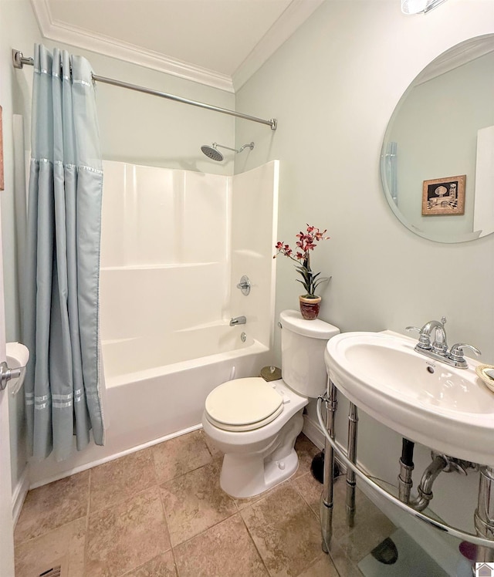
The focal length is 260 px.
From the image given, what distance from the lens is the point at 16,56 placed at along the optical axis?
1192 mm

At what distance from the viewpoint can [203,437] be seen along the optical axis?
1.66 meters

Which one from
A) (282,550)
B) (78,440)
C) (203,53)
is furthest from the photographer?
(203,53)

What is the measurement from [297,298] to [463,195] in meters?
0.96

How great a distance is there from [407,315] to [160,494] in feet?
4.67

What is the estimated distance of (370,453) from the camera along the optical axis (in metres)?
1.25

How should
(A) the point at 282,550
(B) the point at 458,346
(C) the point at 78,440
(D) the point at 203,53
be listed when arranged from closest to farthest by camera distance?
1. (B) the point at 458,346
2. (A) the point at 282,550
3. (C) the point at 78,440
4. (D) the point at 203,53

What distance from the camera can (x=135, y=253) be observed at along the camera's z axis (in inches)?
81.0

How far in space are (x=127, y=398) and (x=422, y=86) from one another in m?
1.95

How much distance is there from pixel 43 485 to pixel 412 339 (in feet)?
6.18

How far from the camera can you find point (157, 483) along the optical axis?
1.35 metres

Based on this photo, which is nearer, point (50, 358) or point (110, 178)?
point (50, 358)

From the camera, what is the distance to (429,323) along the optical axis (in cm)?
92

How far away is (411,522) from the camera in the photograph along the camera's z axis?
107 cm

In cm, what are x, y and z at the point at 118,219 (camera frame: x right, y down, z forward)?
(-96, -52, 197)

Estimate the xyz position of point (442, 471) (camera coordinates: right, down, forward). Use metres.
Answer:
(0.67, 0.62, 0.90)

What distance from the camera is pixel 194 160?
7.26 feet

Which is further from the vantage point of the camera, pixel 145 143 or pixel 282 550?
pixel 145 143

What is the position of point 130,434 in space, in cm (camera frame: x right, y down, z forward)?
(-67, 84, 151)

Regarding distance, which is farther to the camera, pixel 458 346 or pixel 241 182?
pixel 241 182

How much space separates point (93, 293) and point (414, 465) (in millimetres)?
1619

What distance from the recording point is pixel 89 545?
1.07 m

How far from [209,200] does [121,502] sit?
6.79 ft
